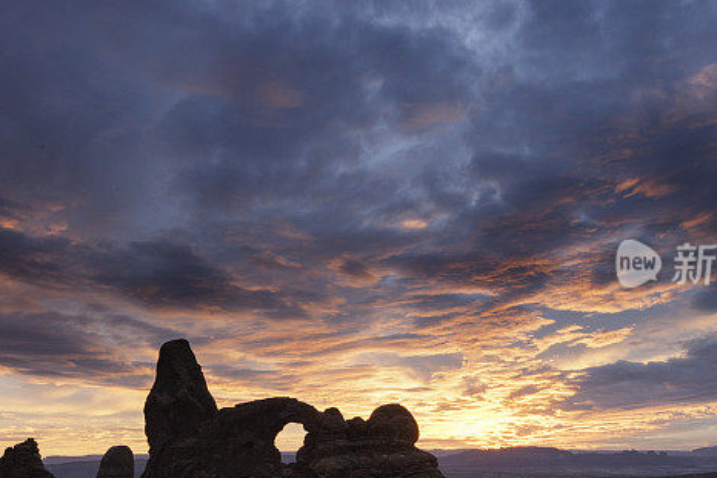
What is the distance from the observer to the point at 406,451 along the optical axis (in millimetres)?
42942

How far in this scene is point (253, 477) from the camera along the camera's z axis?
4327 centimetres

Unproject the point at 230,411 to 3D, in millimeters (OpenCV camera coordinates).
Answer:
(-11873, 16447, 47288)

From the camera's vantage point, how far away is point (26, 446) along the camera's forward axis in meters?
39.7

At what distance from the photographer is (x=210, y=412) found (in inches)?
1999

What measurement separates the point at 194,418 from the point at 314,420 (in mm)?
12563

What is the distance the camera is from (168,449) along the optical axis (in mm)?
47689

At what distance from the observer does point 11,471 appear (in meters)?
38.2

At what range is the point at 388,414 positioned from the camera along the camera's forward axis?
44.9 m

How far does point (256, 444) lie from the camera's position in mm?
45452

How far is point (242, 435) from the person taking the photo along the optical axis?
46005 millimetres

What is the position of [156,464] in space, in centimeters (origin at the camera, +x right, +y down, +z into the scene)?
(-1895, 2174, 4759)

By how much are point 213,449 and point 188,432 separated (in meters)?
4.42

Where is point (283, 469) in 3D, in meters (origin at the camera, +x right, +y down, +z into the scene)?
(-6.36, 19.95, 43.16)
